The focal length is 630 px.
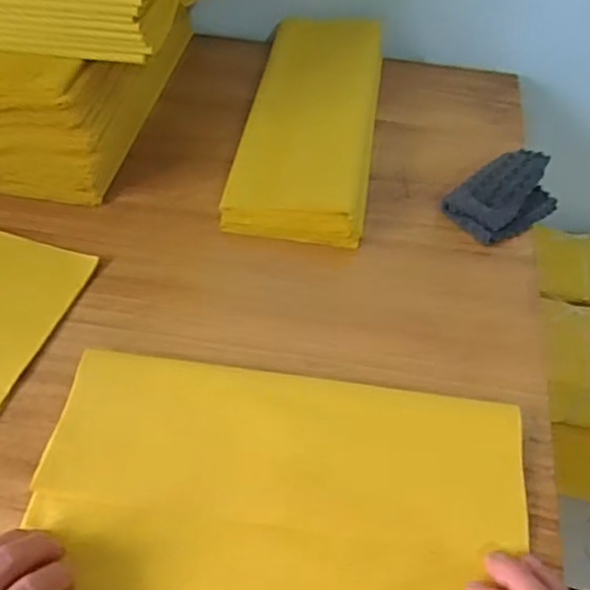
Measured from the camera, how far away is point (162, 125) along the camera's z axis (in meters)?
0.669

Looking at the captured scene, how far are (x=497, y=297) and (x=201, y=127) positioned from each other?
0.361 metres

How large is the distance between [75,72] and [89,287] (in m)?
0.177

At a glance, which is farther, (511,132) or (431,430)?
(511,132)

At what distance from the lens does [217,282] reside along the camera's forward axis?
0.538m

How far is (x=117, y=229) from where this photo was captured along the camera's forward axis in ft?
1.856

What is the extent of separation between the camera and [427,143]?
65.5cm

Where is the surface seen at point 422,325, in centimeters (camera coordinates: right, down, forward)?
(10.3, 2.4, 50.6)

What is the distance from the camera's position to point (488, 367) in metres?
0.478

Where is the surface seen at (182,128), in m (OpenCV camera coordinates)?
(-0.121, -0.178, 0.671)

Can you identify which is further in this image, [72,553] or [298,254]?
[298,254]

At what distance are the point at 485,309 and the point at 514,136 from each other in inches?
9.79

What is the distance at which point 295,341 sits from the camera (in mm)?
502

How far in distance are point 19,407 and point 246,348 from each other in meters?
0.171

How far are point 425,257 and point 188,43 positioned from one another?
1.375ft

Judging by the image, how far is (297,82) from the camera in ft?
2.113

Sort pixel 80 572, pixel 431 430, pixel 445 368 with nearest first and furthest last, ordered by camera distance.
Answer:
pixel 80 572
pixel 431 430
pixel 445 368

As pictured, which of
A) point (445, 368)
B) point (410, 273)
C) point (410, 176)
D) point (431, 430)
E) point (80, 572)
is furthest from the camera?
point (410, 176)

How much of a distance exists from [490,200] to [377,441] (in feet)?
0.846

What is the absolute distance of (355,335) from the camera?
50.3 centimetres

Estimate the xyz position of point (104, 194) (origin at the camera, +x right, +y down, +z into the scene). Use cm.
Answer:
(-17.9, -9.4, 58.5)

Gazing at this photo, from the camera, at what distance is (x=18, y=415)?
1.467ft

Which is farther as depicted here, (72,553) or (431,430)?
(431,430)
